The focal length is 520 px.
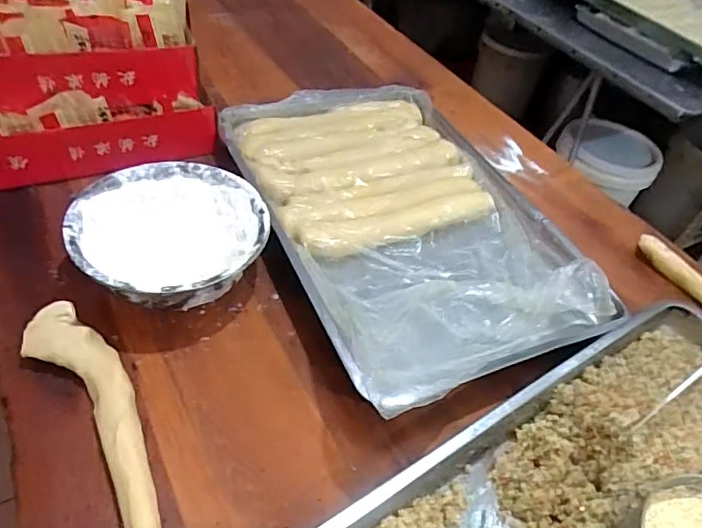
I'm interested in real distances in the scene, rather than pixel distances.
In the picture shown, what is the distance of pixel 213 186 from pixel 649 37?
1283 millimetres

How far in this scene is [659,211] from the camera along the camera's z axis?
172.8 cm

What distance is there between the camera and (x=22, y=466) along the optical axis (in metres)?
0.478

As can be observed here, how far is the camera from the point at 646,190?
1.693 m

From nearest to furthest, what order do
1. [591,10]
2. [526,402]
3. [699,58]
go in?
[526,402]
[699,58]
[591,10]

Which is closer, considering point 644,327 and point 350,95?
point 644,327

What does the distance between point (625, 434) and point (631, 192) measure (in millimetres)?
1340

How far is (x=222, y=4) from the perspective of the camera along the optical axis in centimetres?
132.9

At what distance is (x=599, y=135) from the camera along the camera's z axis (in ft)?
5.496

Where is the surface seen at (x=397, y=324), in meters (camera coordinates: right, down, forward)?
(0.052, 0.068, 0.598)

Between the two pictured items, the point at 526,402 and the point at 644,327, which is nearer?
the point at 526,402

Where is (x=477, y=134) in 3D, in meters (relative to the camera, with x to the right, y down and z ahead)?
(0.263, -0.267, 1.087)

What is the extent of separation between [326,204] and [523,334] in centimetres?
32.1

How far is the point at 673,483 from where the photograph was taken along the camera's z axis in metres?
0.444

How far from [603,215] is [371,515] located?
2.227 feet

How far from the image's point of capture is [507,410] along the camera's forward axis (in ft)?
1.784

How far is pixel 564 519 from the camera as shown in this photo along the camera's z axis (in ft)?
1.633

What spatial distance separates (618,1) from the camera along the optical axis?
1505 mm

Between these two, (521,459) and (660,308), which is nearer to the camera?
(521,459)

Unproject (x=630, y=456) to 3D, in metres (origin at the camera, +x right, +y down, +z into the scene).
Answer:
(0.269, 0.185, 0.506)

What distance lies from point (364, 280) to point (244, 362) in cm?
19.3

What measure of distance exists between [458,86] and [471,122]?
0.092m

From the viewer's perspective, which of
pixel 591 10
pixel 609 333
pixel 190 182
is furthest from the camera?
pixel 591 10
